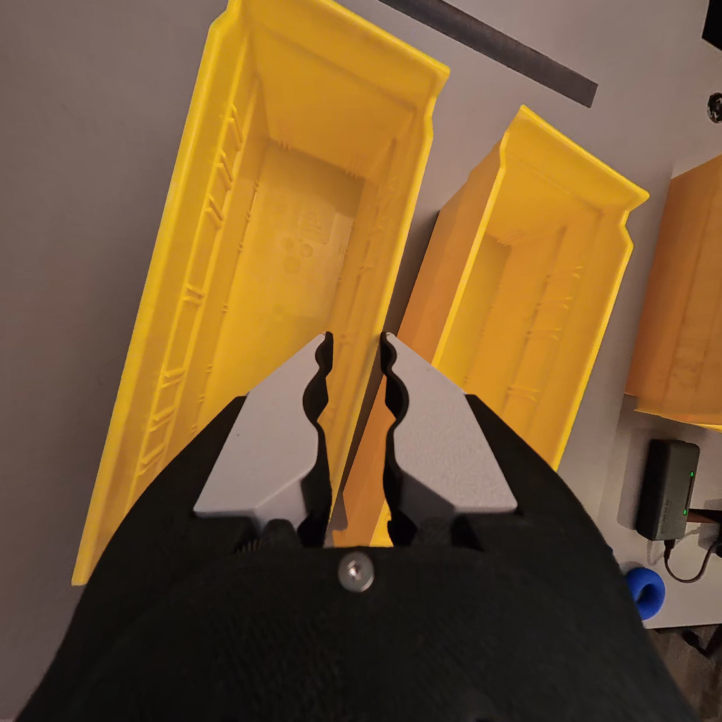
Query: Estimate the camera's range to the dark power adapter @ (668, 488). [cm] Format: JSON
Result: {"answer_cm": 38}
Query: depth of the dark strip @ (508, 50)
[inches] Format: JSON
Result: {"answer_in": 11}
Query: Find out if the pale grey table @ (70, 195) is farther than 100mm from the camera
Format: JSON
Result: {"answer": true}
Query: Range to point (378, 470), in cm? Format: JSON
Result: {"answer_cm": 21}
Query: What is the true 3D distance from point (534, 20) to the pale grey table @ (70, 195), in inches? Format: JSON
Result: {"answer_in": 16}
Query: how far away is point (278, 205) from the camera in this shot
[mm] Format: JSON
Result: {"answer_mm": 222}
